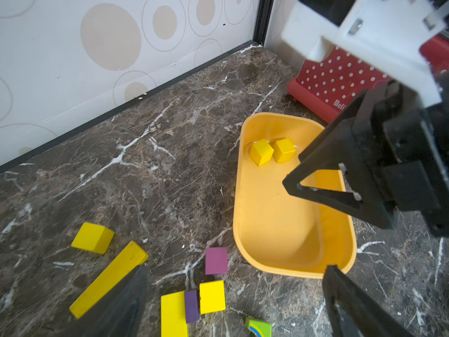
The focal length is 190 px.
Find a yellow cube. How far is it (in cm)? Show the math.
Position in the image: (212, 296)
Edges: (200, 298), (225, 296)
Apparent size = sqrt((225 - 200)^2 + (298 - 296)^2) = 25 px
Actual size ≈ 3.0 cm
Distance from the camera = focal length * actual size / apparent size = 190 * 3.0 / 25 = 22.8 cm
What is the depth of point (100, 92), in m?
0.386
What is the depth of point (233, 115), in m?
0.423
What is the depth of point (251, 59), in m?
0.533
